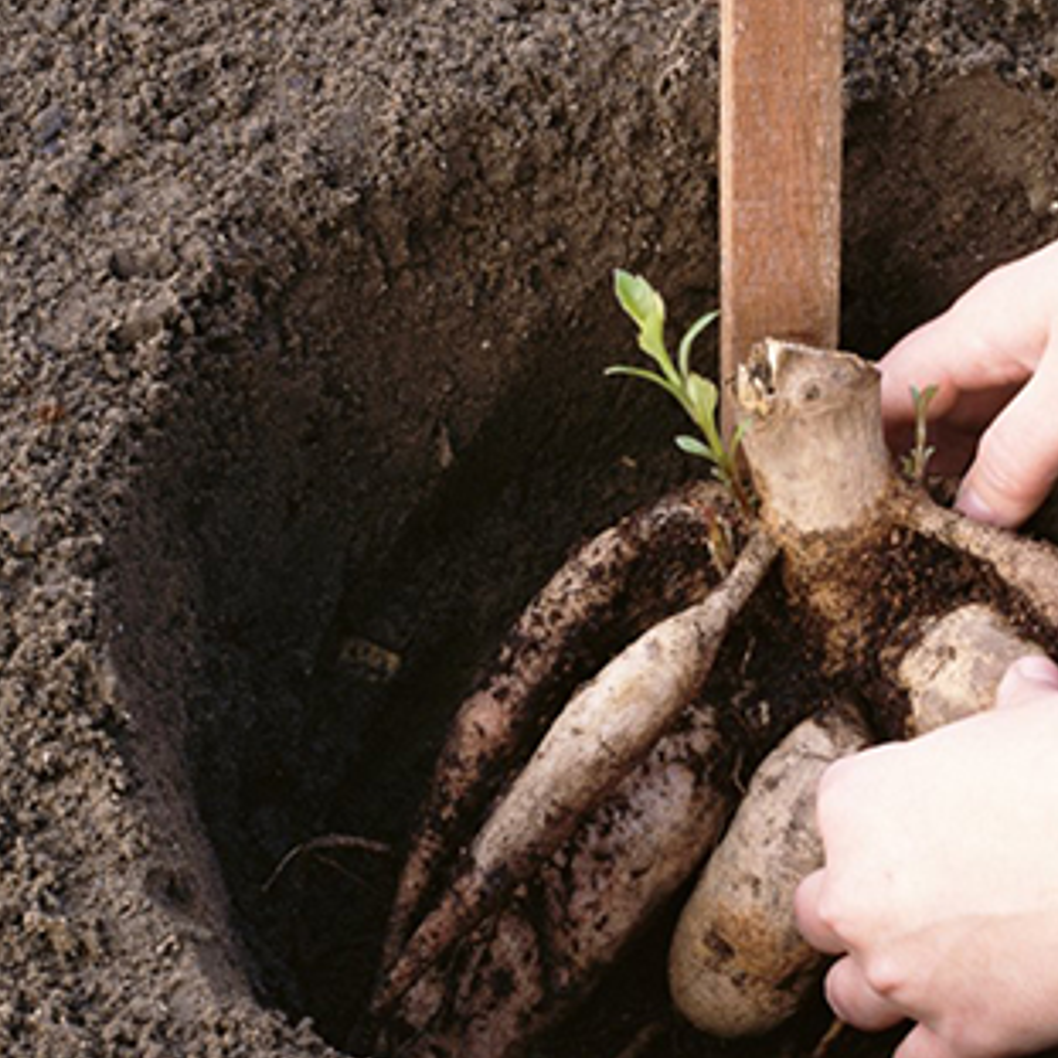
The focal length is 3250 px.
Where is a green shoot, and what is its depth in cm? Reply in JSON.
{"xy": [682, 379], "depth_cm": 99.4}
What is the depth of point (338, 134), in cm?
101.4
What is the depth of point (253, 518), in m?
1.001
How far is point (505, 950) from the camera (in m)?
0.968
